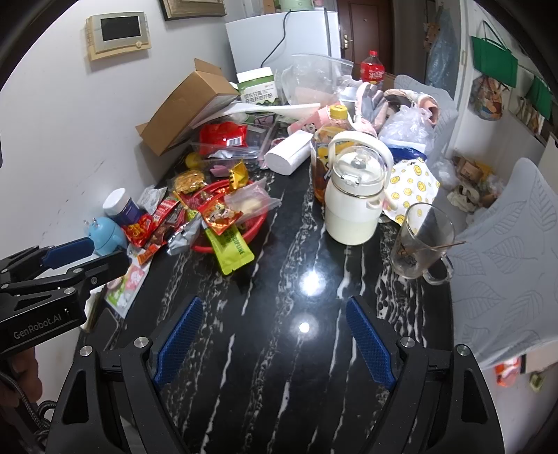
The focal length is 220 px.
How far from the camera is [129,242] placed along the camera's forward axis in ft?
1.464

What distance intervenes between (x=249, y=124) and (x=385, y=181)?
0.459 m

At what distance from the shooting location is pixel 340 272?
34.5cm

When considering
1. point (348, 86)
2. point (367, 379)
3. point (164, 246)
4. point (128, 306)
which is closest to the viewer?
point (367, 379)

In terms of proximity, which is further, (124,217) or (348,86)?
(348,86)

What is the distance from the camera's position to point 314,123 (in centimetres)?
50.9

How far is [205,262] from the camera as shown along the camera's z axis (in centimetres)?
39.5

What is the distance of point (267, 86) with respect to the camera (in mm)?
599

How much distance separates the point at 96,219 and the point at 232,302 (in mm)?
371

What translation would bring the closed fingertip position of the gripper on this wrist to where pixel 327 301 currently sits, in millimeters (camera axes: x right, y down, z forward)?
(81, 62, 192)

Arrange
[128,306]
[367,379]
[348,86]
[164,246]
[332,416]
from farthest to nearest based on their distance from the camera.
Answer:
[348,86] > [164,246] > [128,306] > [367,379] > [332,416]

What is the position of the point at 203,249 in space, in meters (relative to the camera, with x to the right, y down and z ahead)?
(-0.117, 0.019, 0.340)

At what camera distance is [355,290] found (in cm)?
32.3

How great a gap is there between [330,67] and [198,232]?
556mm

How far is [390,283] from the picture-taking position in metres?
0.318

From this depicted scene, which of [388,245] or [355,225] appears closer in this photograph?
[355,225]

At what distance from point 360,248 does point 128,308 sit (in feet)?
1.549

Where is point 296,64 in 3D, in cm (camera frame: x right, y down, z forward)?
(6.2, -50.0, 46.9)

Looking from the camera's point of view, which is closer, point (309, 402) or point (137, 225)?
point (309, 402)

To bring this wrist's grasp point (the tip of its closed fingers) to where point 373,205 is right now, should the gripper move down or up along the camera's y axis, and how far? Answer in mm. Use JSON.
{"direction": "up", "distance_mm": 84}

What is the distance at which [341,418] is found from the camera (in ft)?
0.688

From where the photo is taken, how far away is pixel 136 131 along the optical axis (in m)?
0.480

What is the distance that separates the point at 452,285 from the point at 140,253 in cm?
65.3

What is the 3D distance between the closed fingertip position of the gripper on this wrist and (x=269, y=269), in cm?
24.0

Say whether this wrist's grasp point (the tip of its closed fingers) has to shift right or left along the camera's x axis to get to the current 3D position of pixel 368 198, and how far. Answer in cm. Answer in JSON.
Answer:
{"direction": "right", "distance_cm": 12.9}

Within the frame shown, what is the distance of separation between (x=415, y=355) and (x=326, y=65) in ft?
2.161

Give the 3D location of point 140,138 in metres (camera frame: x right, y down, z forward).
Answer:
(-0.402, -0.300, 0.501)
